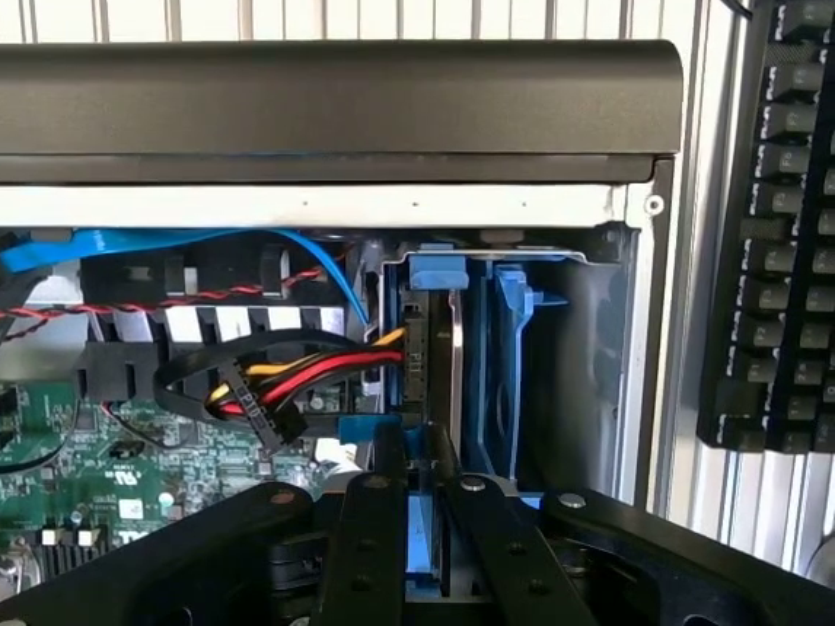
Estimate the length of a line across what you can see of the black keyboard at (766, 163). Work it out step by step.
Real size: about 22.8 cm
Edge pixels: (766, 5), (766, 449)
Size in the image = 449 - 5 = 444 px
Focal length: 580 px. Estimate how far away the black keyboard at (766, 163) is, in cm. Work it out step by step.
Distance = focal length * real size / size in the image = 580 * 22.8 / 444 = 29.8 cm
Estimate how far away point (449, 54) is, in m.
0.147
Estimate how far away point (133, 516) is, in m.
0.331
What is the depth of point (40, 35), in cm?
31.1
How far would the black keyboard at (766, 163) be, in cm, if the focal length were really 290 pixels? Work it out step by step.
Distance = focal length * real size / size in the image = 290 * 22.8 / 444 = 14.9 cm
